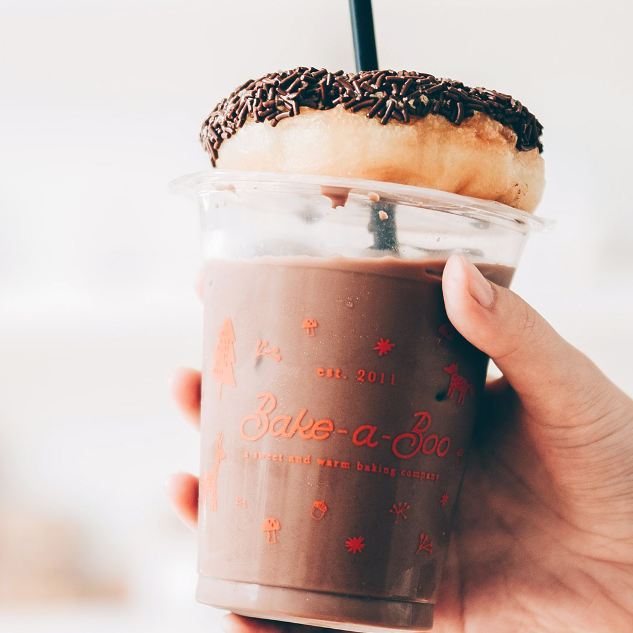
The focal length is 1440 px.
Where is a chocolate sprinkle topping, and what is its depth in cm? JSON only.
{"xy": [363, 100], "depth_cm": 36.5}
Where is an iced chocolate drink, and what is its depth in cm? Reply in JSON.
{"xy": [342, 364], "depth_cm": 37.0}
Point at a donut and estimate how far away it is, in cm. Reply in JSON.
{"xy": [382, 132], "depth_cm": 36.5}
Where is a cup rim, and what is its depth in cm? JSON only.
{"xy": [355, 189], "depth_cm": 36.7}
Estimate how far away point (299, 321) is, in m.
0.372
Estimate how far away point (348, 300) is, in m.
0.369
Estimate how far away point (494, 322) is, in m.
0.370
